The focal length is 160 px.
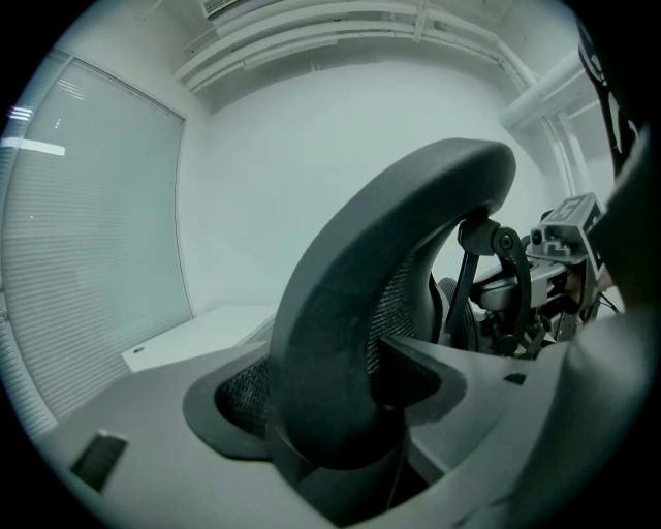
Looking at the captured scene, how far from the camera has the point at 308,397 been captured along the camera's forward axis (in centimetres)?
7.7

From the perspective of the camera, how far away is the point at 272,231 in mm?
986

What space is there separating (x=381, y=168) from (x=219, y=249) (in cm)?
128.3

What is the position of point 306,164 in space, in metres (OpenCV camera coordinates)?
(-0.152, -0.649, 0.920)

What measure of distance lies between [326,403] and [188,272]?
1296mm

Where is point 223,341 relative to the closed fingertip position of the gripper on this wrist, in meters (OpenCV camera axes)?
(-0.460, 0.282, 0.440)

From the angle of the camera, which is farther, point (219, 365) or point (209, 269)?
point (209, 269)

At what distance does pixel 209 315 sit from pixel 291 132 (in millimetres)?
1398

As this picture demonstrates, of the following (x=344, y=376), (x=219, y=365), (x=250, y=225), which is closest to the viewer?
(x=219, y=365)

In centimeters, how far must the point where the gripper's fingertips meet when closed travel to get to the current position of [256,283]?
106.0

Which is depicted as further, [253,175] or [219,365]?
[253,175]

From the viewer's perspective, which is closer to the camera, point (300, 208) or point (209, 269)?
point (300, 208)

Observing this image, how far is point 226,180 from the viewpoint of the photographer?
1.004 meters

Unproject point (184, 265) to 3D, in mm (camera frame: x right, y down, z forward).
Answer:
(-1025, 13, 867)

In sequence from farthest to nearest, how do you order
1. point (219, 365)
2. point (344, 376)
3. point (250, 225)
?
point (250, 225) > point (344, 376) > point (219, 365)

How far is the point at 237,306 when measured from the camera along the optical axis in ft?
3.333

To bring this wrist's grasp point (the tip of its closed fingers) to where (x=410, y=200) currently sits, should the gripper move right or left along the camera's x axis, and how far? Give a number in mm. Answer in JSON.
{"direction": "right", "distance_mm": 27}

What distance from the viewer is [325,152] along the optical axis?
2.938 feet

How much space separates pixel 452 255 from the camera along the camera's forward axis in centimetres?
84.0

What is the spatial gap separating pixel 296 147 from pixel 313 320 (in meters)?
1.201

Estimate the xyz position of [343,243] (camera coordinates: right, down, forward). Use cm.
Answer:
(0.6, -0.9, 6.7)

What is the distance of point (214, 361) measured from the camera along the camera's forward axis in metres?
0.063

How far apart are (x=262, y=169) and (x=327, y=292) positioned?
3.983 feet

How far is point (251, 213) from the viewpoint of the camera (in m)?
0.996

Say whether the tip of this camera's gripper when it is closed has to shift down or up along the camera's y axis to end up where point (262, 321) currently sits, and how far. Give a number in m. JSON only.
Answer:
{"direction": "down", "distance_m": 0.246}

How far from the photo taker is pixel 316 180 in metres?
0.921

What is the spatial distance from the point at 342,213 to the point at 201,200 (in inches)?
59.06
